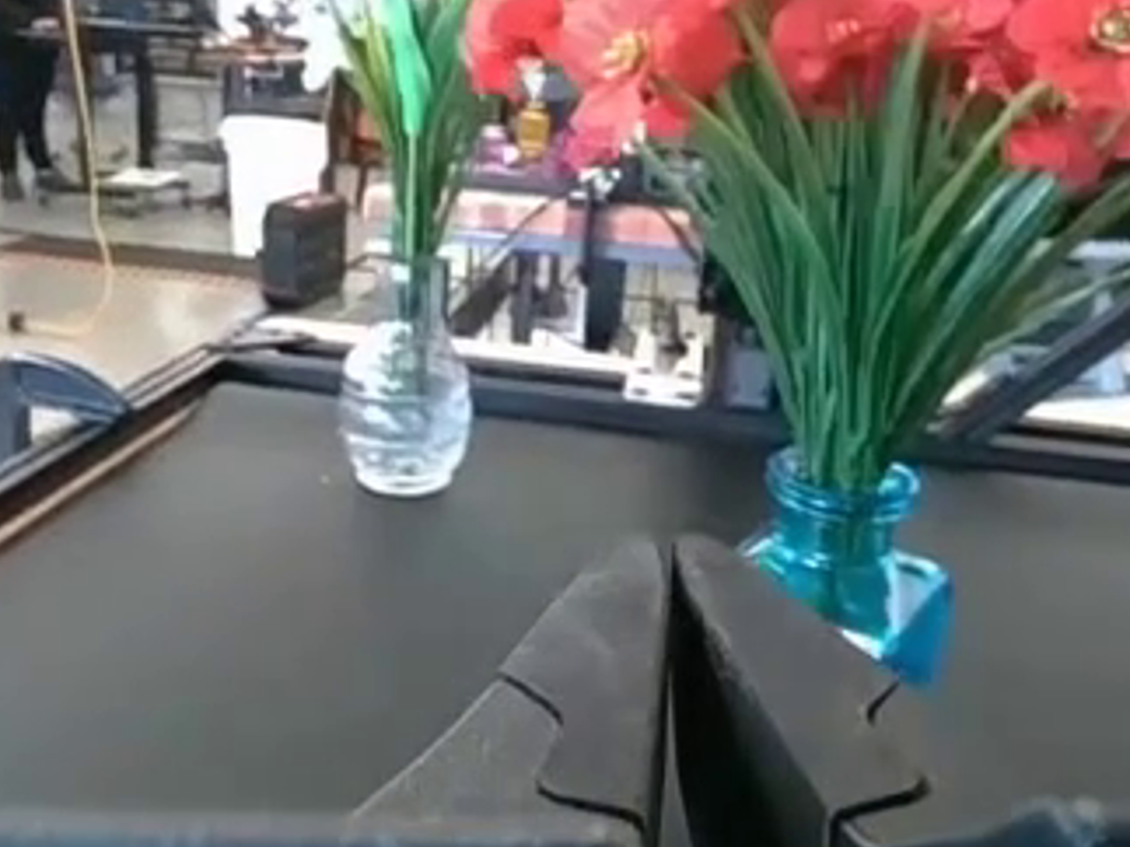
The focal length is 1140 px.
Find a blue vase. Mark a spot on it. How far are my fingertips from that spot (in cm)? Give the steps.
Where the fingertips would meet: pixel (676, 596), depth ≈ 11.0 cm
Blue vase: pixel (851, 561), depth ≈ 35.3 cm
Ahead = object depth - fingertip depth = 35.3 - 11.0 = 24.3 cm
Right of the fingertips ≈ 7.7 cm
Down from the fingertips ≈ 3.2 cm
Total distance = sqrt(ahead^2 + right^2 + down^2) = sqrt(24.3^2 + 7.7^2 + 3.2^2) = 25.7 cm
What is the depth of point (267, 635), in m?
0.491
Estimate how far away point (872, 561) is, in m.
0.356
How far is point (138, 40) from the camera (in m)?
4.869
